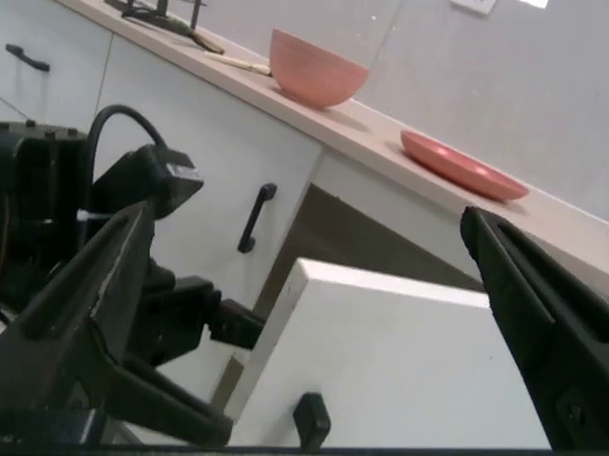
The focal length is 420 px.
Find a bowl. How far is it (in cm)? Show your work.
Position in the image: (320, 77)
Edges: (270, 57), (353, 93)
Apparent size = sqrt((353 - 270)**2 + (93 - 57)**2) = 90 px
Real size ~ 12.5 cm
Distance from the camera = focal length * real size / apparent size = 420 * 12.5 / 90 = 58.3 cm
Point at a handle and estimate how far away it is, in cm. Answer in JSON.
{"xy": [265, 195], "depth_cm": 53.6}
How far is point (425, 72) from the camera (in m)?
0.967
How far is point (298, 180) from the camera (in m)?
0.522
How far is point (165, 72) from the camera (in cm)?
59.6
